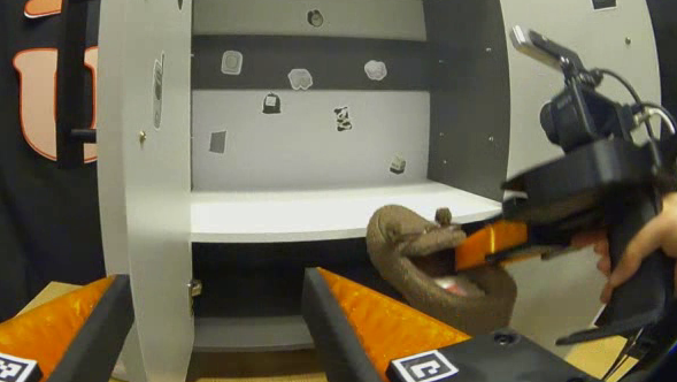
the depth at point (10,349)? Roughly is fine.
7 cm
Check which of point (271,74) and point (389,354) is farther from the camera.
point (271,74)
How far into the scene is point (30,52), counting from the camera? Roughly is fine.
56 cm
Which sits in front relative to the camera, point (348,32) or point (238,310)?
point (238,310)
